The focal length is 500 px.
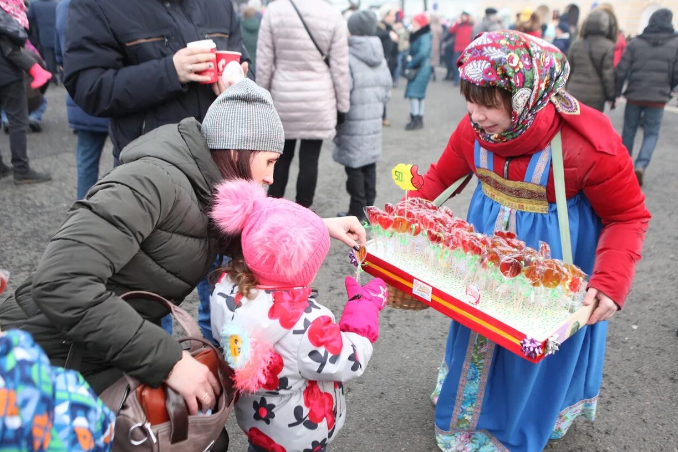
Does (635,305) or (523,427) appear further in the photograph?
(635,305)

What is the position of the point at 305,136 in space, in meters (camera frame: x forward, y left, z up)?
(4.00, 0.27, 0.72)

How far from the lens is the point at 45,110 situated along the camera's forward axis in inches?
316

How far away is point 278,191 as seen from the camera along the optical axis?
4345 millimetres

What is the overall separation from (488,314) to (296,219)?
734 mm

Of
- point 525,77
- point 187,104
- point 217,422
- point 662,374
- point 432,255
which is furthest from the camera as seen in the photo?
point 662,374

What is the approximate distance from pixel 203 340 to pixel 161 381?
7.1 inches

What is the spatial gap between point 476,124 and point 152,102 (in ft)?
4.49

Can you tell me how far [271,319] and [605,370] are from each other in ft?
7.79

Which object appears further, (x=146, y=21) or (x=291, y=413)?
(x=146, y=21)

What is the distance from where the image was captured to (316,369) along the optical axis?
141 centimetres

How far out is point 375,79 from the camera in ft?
15.4

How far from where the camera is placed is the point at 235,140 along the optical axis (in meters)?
1.59

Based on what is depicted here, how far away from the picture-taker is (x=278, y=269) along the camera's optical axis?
4.47 ft

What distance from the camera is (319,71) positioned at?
4.00 meters

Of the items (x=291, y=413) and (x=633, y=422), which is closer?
(x=291, y=413)

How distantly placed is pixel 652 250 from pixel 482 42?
11.7 feet

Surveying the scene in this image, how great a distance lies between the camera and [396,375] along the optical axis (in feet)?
9.18

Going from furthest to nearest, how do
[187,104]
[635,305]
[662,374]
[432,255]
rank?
1. [635,305]
2. [662,374]
3. [187,104]
4. [432,255]

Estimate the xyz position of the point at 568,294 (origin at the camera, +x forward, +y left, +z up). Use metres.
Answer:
(1.69, -0.78, -0.23)

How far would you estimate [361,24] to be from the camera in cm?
484

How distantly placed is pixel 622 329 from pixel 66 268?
334 centimetres

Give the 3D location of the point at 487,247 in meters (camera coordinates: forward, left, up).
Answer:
(1.75, -0.52, -0.07)
